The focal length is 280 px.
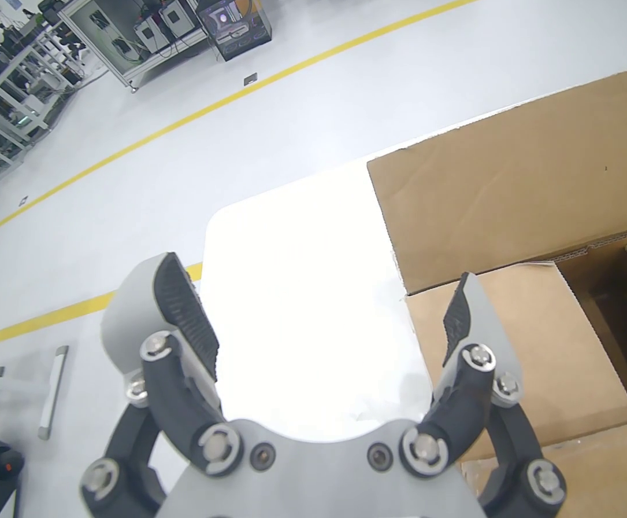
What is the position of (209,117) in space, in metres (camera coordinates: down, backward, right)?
(-1.075, -2.112, -0.794)

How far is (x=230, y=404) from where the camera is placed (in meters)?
0.42

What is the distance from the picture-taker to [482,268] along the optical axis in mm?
223

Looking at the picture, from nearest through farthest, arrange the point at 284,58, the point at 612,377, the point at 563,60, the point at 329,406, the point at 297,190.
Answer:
the point at 612,377, the point at 329,406, the point at 297,190, the point at 563,60, the point at 284,58

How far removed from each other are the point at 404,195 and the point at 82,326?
199.6cm

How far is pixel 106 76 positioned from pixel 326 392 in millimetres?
5064

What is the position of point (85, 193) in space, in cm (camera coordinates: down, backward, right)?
(-55.2, -230.0, -191.5)

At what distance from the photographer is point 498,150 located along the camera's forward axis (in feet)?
0.71

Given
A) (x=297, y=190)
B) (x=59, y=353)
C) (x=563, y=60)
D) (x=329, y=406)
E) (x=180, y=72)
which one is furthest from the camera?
(x=180, y=72)

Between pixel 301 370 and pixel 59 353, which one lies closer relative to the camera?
pixel 301 370

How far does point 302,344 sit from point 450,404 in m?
0.37

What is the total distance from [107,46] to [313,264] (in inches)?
145.97

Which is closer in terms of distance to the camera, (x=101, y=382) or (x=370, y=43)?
(x=101, y=382)

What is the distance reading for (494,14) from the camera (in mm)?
1539

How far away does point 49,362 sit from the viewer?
153.5 cm

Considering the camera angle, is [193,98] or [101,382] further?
[193,98]

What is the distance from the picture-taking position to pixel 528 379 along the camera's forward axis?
0.18 metres

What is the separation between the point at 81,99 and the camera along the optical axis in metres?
3.60

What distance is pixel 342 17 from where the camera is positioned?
211.0cm

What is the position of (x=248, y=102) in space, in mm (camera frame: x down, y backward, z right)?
(-1139, -2009, -471)

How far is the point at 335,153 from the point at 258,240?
43.47 inches

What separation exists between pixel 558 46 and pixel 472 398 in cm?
207.5

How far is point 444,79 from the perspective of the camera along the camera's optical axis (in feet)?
4.74
